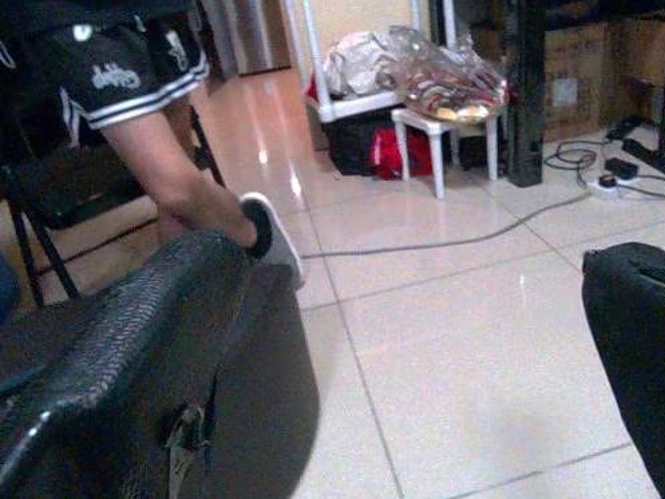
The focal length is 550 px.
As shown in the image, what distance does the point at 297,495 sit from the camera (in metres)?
0.873

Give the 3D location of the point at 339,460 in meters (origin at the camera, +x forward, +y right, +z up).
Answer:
(0.912, 0.013, -0.345)

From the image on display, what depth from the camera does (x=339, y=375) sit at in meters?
1.080

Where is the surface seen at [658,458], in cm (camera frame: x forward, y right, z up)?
(7.7, 4.7, -3.0)

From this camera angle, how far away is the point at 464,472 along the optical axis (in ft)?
2.772

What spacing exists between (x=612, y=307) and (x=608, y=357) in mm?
10

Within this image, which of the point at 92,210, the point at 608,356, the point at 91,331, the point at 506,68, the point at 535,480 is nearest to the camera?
the point at 91,331

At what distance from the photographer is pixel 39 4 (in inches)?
32.30

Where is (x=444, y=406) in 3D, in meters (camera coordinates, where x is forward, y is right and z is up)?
(0.961, 0.199, -0.274)

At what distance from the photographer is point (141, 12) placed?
34.46 inches

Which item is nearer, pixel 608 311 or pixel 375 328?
pixel 608 311

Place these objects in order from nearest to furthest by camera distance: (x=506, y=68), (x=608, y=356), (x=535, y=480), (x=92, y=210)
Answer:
1. (x=608, y=356)
2. (x=535, y=480)
3. (x=92, y=210)
4. (x=506, y=68)

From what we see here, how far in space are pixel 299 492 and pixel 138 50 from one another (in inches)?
29.27

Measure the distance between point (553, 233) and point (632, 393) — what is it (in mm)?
1385

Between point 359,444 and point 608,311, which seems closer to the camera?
point 608,311

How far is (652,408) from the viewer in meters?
0.077

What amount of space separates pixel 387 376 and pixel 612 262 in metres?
0.994

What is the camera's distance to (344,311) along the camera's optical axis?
1249mm

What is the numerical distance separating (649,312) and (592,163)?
5.857ft

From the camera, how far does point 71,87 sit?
864 millimetres

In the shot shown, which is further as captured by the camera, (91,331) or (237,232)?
(237,232)

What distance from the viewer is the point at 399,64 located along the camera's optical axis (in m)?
1.633

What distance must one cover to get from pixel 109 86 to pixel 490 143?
1.121 m
